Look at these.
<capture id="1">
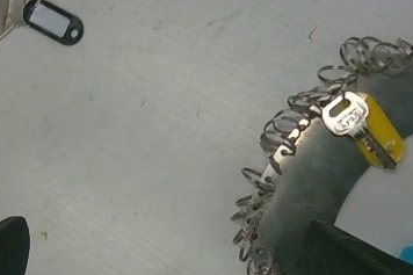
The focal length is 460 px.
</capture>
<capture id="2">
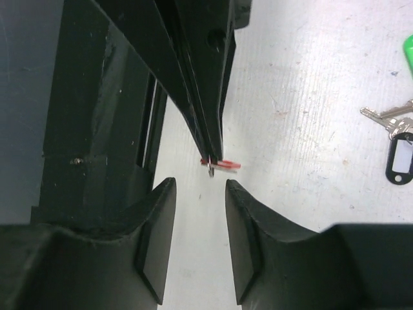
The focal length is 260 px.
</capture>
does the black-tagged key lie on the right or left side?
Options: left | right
right

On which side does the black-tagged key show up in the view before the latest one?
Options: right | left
left

